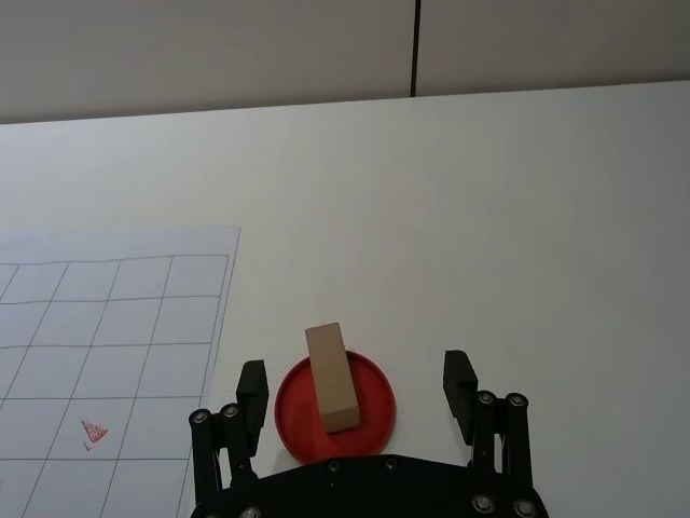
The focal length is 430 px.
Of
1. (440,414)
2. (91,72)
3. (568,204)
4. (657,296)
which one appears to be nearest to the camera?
(440,414)

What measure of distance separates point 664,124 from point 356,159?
0.843ft

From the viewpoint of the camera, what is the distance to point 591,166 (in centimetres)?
33.2

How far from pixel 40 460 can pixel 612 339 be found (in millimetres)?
343

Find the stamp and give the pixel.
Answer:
(331, 377)

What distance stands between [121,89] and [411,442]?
0.39 meters

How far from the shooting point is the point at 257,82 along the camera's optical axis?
0.39m

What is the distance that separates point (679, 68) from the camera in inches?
14.54

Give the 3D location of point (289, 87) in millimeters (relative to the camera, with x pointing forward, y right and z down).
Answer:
(390, -48, -158)

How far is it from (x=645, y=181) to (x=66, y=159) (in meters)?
0.48

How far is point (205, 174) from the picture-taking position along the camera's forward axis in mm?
354

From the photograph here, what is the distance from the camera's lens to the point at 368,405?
0.24 meters

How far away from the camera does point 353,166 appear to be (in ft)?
1.14

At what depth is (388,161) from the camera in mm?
347

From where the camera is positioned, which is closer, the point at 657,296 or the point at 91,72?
the point at 657,296

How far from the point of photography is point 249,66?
373 mm

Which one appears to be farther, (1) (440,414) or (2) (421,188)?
(2) (421,188)

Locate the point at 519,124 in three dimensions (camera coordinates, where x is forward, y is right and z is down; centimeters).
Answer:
(35.9, 15.1, -11.5)
